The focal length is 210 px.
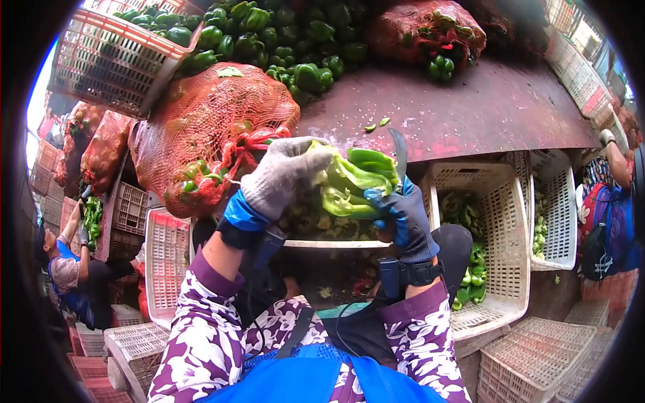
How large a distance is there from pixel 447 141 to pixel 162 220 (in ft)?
3.726

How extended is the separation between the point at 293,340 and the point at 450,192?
0.735m

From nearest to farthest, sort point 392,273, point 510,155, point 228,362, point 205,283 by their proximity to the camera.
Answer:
1. point 228,362
2. point 205,283
3. point 392,273
4. point 510,155

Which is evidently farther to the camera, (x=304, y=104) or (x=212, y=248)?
(x=304, y=104)

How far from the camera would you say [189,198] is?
304mm

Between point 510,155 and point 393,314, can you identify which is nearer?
point 393,314

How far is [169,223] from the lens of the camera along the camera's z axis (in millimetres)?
752

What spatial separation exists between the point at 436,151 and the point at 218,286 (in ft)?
1.777

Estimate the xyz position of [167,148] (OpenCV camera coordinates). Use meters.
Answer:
(-0.352, -0.104, 0.326)

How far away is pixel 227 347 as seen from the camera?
20.6cm

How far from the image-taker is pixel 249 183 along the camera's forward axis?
0.832 feet

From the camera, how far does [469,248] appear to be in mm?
303

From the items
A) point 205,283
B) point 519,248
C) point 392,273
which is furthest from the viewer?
point 519,248

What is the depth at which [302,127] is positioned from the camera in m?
0.547

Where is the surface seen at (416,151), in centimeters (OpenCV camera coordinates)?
(20.6, -11.2, 47.3)

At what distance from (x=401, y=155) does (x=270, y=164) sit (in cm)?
19.5

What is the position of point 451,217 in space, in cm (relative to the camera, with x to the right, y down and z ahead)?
(45.3, 7.8, 69.8)

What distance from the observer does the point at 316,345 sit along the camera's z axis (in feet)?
1.027

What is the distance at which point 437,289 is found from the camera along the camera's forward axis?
0.266 meters

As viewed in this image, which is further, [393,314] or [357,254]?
[357,254]

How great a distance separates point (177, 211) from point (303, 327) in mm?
357

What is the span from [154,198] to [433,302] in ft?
2.953

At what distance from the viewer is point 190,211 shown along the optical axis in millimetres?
351
